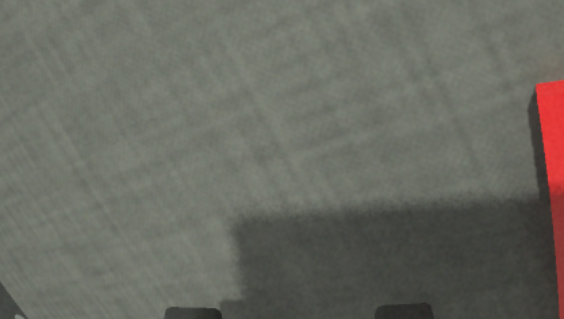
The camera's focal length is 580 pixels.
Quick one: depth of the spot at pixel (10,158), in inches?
about 4.9 inches
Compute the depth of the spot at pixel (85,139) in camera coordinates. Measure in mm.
about 111 millimeters
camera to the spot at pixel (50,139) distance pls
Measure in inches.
about 4.6 inches
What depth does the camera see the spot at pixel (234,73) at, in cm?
about 9.0 centimeters
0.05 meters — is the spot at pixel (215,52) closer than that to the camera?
no
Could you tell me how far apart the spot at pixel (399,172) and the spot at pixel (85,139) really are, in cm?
about 6.2 centimeters
